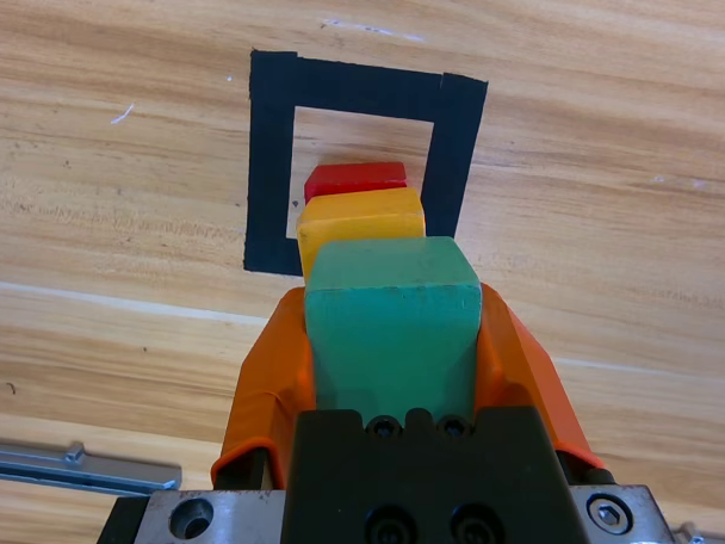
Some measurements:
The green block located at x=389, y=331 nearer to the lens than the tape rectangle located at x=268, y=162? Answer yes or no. Yes.
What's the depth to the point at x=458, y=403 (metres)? Approximately 0.121 metres.
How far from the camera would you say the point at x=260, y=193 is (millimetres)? Approximately 225 millimetres.
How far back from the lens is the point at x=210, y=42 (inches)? Approximately 7.9 inches.
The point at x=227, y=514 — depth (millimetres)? Approximately 73 millimetres.
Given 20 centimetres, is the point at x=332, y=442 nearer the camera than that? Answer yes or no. Yes.
